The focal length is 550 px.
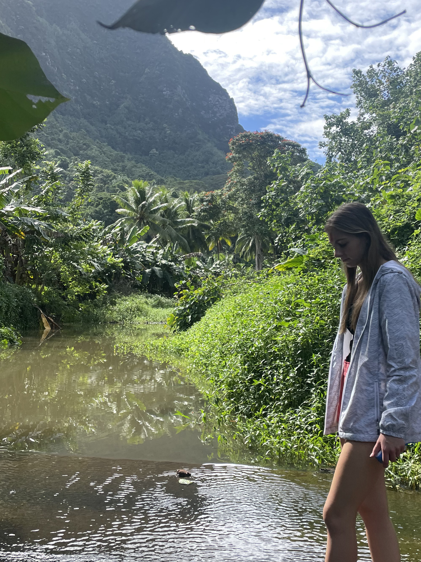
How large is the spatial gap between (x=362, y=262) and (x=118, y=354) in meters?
8.26

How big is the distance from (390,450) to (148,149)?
1.05 metres

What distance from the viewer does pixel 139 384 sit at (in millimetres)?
6874

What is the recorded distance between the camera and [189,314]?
36.2ft

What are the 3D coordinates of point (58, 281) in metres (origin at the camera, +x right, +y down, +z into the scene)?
(-4.20, 0.00, 15.32)

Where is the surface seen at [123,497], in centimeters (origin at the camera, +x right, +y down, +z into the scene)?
(-47, 116, 297)

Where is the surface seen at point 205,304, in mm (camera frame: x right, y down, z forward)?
(-101, 465, 11009)

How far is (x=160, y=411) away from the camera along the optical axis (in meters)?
5.38

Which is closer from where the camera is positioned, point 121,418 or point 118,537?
point 118,537

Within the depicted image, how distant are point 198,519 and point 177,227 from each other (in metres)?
22.8

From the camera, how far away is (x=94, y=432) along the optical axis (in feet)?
15.2

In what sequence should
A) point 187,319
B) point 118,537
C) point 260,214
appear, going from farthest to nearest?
1. point 187,319
2. point 260,214
3. point 118,537

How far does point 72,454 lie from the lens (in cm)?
392

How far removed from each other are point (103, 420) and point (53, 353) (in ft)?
15.8

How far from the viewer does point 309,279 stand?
19.1ft

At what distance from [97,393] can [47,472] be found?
3026 millimetres

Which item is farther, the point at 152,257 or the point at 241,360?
the point at 152,257

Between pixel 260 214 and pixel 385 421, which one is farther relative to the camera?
pixel 260 214

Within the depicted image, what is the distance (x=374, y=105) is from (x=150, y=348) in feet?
26.5

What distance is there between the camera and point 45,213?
497 inches

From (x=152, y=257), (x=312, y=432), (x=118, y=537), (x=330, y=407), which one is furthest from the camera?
(x=152, y=257)

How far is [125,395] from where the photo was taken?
626cm

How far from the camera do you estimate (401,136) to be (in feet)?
35.5
